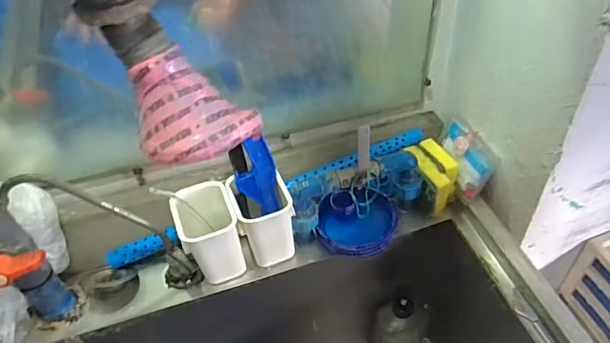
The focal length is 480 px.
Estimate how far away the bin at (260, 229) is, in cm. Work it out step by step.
Endpoints: (233, 175), (263, 268)
Physical size ~ 13.1 cm
Size in the image = sqrt((263 - 233)**2 + (268 - 175)**2) = 98 px
Distance from the camera = focal length * physical size / size in the image = 480 * 13.1 / 98 = 64.2 cm
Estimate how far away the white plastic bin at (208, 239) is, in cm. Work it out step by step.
Endpoints: (195, 184), (223, 284)
Physical size ~ 13.7 cm
Size in the image = sqrt((223 - 195)**2 + (284 - 184)**2) = 104 px
Distance from the camera = focal length * physical size / size in the image = 480 * 13.7 / 104 = 63.2 cm
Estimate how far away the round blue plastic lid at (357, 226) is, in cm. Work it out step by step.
Endpoints: (316, 222), (398, 222)
Physical size ~ 12.1 cm
Size in the image = 398 - 316 = 82 px
Distance from the camera = focal length * physical size / size in the image = 480 * 12.1 / 82 = 70.8 cm
